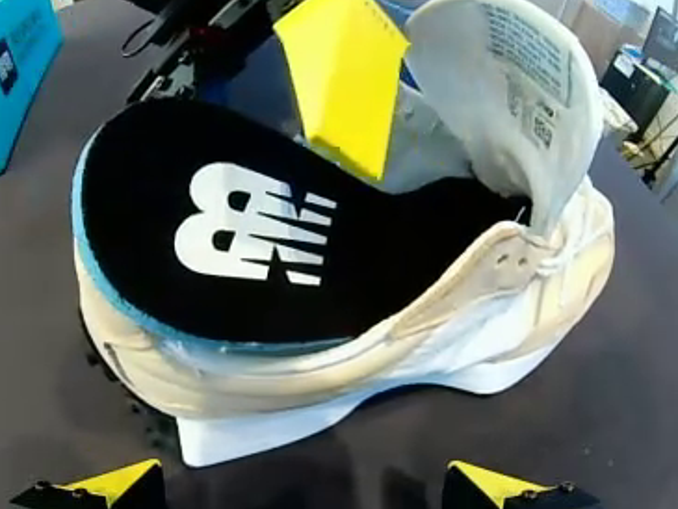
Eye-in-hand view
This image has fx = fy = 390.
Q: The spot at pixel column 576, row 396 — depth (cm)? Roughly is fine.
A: 19 centimetres.
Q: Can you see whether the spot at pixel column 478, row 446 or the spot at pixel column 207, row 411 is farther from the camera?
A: The spot at pixel column 478, row 446.
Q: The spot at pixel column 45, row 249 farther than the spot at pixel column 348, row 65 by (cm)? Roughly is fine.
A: 14 centimetres.
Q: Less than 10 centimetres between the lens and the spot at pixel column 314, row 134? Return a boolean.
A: True
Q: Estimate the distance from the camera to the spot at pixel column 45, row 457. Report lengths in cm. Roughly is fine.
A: 14 centimetres.
